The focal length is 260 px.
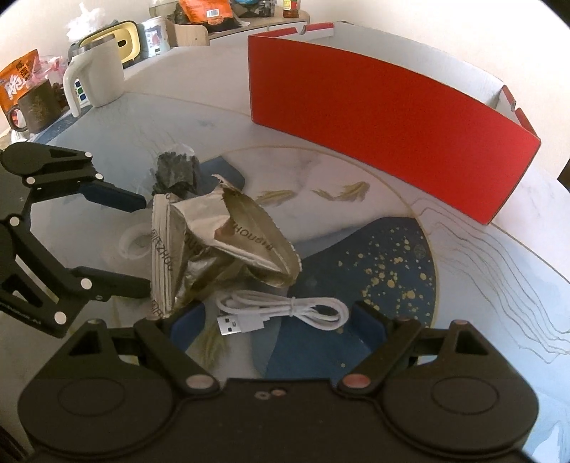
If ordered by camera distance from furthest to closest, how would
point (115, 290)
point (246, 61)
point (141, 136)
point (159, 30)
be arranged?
point (159, 30) > point (246, 61) > point (141, 136) > point (115, 290)

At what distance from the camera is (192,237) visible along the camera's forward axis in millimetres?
127

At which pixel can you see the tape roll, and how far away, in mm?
(134,242), 191 mm

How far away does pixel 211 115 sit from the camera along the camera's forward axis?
30.9 centimetres

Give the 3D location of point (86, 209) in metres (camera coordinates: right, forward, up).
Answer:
(-0.195, 0.216, 0.035)

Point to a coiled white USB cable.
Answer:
(285, 308)

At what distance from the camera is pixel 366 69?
0.171 meters

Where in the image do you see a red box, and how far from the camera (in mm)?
(385, 139), 213 mm

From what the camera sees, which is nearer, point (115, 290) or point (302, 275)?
point (115, 290)

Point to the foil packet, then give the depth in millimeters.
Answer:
(221, 242), 126 millimeters

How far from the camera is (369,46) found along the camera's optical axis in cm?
30.5

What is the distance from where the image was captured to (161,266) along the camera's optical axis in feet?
0.488

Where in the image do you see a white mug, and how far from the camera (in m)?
(96, 78), 0.324 m

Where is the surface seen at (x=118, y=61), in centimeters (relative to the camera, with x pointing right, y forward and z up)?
(-30.2, 34.3, 34.3)

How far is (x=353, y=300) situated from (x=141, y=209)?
0.618 ft

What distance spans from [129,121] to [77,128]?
13.5cm

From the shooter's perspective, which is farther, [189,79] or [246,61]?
[246,61]

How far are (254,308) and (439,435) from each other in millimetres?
126

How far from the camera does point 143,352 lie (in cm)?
7.9

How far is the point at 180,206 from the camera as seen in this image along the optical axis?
0.434 feet

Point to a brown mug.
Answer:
(36,107)

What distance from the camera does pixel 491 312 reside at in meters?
0.155

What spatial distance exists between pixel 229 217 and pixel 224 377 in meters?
0.091
